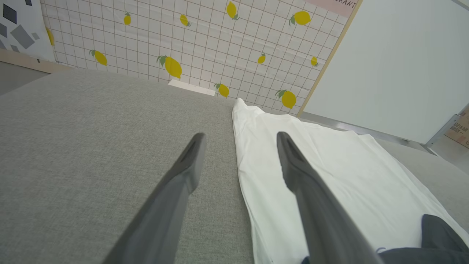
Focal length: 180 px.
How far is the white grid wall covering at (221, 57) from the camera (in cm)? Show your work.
Real span ≈ 121.7 cm
Opposite edges: (56, 57), (327, 57)
Apparent span = 327 - 56 = 271 px
Depth = focal length · real span / apparent span = 180 · 121.7 / 271 = 80.8 cm
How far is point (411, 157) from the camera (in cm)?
41.3
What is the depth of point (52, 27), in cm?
71.9
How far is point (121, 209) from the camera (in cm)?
16.0
